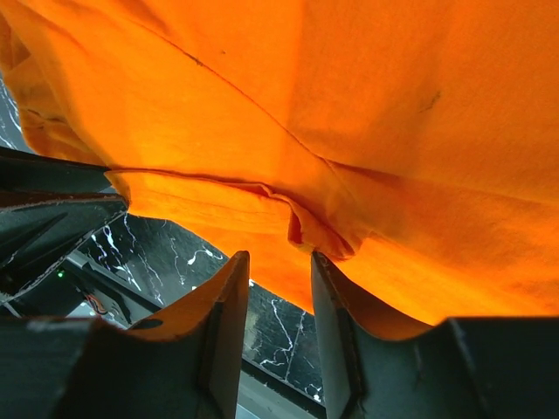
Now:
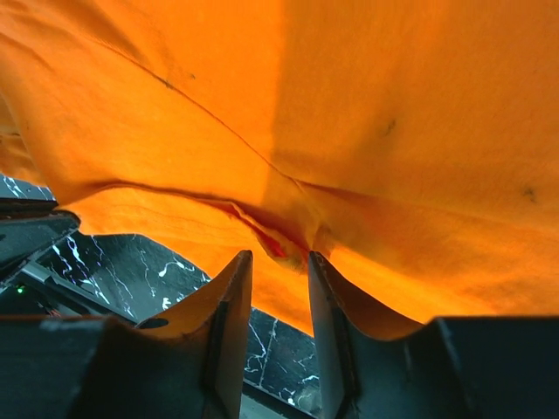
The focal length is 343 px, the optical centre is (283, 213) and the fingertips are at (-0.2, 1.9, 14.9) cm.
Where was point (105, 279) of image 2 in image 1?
[137, 266]
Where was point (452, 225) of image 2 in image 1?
[501, 211]
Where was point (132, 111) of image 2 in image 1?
[162, 92]
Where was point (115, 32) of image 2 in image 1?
[147, 9]
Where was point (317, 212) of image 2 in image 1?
[351, 196]
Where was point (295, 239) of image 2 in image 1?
[328, 225]
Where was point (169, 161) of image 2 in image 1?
[198, 144]
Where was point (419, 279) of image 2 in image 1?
[461, 273]
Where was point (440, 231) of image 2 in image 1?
[487, 218]
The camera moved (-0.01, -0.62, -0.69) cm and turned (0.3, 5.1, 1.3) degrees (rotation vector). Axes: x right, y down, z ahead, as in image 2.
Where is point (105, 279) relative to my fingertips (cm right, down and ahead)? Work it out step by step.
In image 1: (137, 266)
Lens distortion: small
Without the rotation = (137, 266) rotated by (-0.3, -5.1, -1.3) degrees = (101, 274)
Parallax in y = 274 - 279 = -5 px, too small to triangulate
Depth by eye ≈ 34.0 cm
Right of the camera ≈ -17.8 cm
Down from the camera ≈ 6.7 cm
Offset = (right, down, depth) - fingertips = (-17.8, 6.7, 34.0) - (-0.2, 1.9, 14.9) = (-17.6, 4.8, 19.1) cm
Would closing now pinch that exact spot? no
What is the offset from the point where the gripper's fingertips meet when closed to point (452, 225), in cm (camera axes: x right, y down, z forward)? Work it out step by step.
In image 1: (501, 211)
Lens distortion: small
Without the rotation = (501, 211) rotated by (-0.3, -5.1, -1.3) degrees = (460, 208)
Parallax in y = 208 - 225 = -17 px
Pixels from centre = 208 - 213 = -5 px
Depth = (focal length × move down - pixels from centre × move ahead) / parallax = (343 × (-0.62) - (-5) × (-0.69)) / (-17) = (-212.66 - 3.45) / (-17) = -216.11 / (-17) = 12.7 cm
Right of the camera = (x - centre x) × depth / focal length = (452 - 283) × 12.7 / 343 = 6.3 cm
Down from the camera = (y - centre y) × depth / focal length = (225 - 213) × 12.7 / 343 = 0.4 cm
Offset = (right, down, depth) - fingertips = (6.3, 0.4, 12.7) - (-0.2, 1.9, 14.9) = (6.5, -1.5, -2.2) cm
Would closing now pinch that exact spot? no
